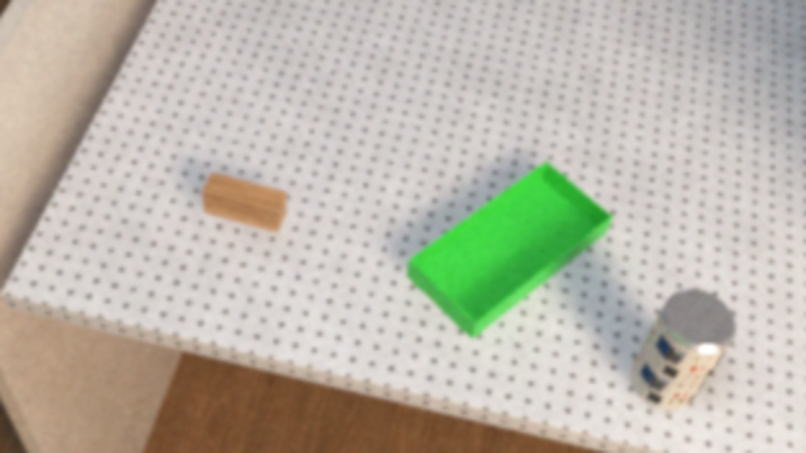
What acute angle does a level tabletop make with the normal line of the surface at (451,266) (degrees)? about 89°
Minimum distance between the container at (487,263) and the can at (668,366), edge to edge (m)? about 0.12 metres
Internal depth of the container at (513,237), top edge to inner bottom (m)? about 0.03 metres
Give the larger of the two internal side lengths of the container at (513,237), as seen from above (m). about 0.20 metres
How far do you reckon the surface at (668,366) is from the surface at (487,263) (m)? about 0.22 metres
